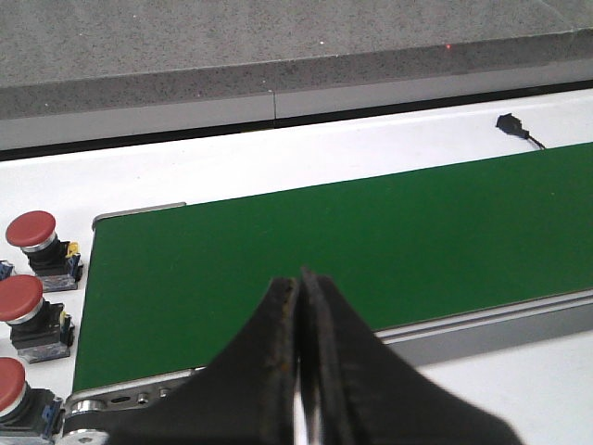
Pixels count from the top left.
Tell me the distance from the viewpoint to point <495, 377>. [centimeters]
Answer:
35.4
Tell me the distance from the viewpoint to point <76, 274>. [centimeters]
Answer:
41.8
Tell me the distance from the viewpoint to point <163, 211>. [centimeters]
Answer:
39.2
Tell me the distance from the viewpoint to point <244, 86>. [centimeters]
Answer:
53.4
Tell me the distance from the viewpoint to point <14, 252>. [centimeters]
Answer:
45.0
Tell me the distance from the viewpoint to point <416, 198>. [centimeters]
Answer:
39.8
